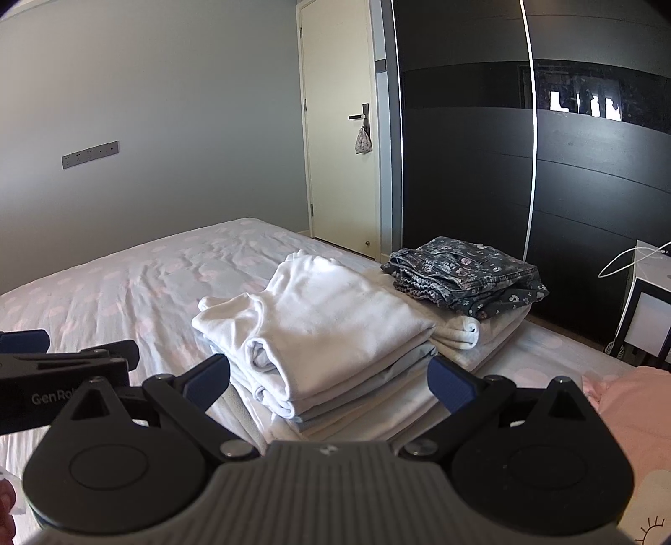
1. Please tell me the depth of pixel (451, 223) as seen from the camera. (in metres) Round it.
1.6 metres
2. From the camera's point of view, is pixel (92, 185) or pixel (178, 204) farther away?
pixel (178, 204)
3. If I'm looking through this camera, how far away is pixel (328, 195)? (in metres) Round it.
2.3 metres
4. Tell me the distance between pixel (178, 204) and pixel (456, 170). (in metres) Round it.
1.8 metres
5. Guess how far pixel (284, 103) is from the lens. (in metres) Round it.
2.1 metres
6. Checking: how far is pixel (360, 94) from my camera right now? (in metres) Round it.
1.7 metres
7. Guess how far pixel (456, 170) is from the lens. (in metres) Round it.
1.5 metres
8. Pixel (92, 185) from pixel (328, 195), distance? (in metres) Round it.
1.7 metres
